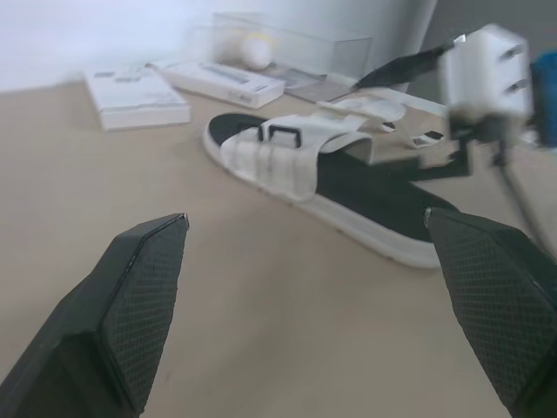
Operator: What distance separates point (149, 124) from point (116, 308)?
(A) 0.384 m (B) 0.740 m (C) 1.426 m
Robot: (A)
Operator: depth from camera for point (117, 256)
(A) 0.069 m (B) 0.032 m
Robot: (A)
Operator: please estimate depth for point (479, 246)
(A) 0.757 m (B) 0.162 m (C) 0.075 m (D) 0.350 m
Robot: (C)
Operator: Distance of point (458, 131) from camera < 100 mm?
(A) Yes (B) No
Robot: (B)
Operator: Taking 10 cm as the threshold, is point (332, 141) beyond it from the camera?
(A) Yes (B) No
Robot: (A)
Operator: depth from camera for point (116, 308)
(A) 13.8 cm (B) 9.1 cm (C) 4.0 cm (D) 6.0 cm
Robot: (D)
